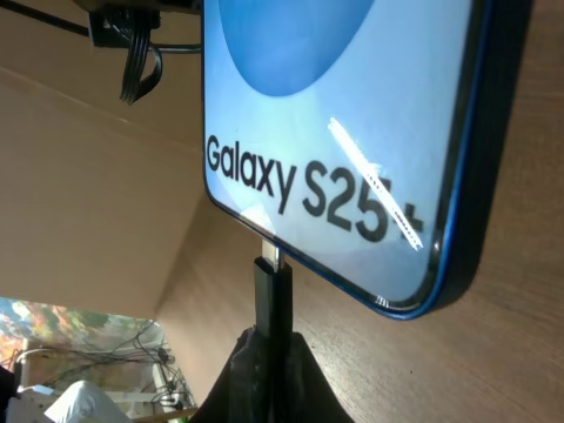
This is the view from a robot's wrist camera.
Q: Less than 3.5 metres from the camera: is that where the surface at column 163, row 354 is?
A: yes
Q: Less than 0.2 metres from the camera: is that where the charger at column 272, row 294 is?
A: yes
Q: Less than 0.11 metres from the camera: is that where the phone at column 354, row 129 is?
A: yes
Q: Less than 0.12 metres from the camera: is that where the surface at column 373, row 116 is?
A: yes
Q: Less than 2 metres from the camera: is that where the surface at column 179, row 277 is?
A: yes
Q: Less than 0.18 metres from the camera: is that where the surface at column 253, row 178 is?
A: yes
